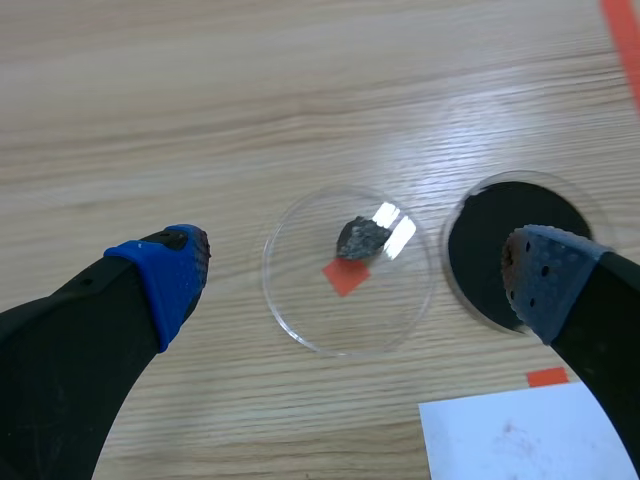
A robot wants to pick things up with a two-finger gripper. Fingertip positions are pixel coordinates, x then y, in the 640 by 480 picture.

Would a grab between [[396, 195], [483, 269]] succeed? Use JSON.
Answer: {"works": false, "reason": "misses"}

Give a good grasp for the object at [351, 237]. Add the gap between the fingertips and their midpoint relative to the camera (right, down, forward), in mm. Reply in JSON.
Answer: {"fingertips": [[334, 213], [385, 272]], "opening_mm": 44, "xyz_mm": [20, -2, 218]}

